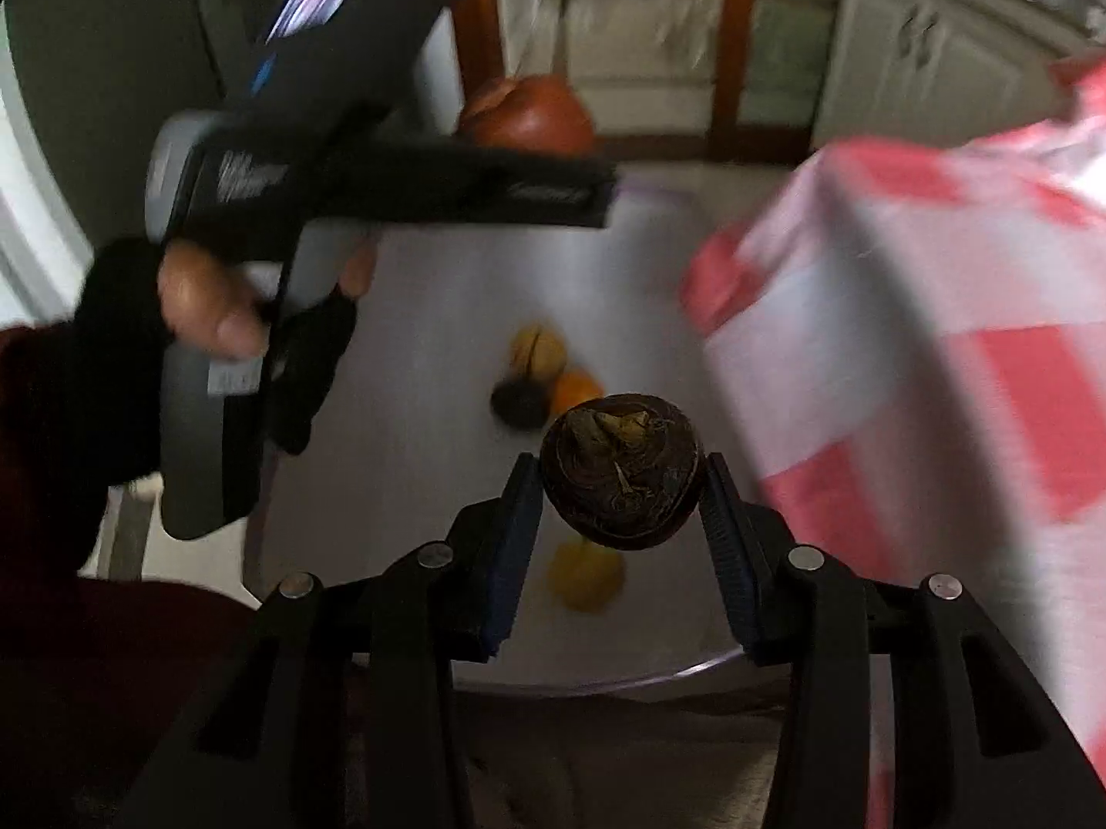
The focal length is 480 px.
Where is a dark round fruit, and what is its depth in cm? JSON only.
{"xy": [620, 482], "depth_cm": 11.0}
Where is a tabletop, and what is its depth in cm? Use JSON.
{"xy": [432, 455], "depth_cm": 32.5}
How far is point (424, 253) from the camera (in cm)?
43.7
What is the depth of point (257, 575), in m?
0.24
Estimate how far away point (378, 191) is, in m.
0.10
